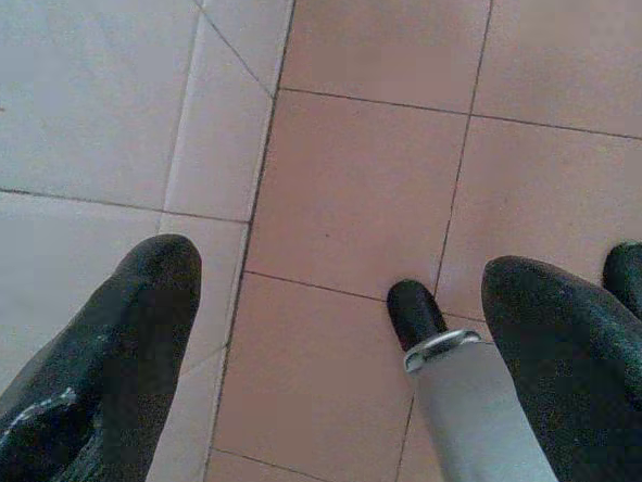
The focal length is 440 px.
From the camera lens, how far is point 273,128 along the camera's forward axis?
0.723 metres

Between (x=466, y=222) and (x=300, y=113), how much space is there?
1.033 ft

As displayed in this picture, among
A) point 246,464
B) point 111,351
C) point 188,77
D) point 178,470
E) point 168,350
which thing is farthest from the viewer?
point 246,464

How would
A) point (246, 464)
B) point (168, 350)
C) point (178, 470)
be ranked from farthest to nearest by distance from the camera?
point (246, 464), point (178, 470), point (168, 350)

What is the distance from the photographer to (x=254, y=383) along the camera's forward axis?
0.741 metres

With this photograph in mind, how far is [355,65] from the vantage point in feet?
2.308

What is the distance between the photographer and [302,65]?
2.360 ft

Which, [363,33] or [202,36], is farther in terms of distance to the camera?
[363,33]

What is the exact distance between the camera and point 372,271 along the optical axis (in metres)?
0.702

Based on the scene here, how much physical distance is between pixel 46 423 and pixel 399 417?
2.306 ft

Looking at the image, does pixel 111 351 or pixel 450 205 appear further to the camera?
pixel 450 205

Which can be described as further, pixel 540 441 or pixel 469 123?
pixel 469 123

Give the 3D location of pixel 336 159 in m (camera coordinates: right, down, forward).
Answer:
(0.024, -0.131, 0.710)

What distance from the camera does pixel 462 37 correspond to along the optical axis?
67.3cm

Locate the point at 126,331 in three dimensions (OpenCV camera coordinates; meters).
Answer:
(-0.029, 0.013, 0.065)

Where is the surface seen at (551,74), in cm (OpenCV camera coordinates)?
(33.9, -24.6, 65.1)

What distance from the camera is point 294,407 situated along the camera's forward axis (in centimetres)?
72.7

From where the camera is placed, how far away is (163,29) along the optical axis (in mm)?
370

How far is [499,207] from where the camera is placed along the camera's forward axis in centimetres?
66.7

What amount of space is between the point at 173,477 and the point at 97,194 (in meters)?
0.477

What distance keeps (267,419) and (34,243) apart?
560 mm

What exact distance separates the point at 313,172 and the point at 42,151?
1.582 ft
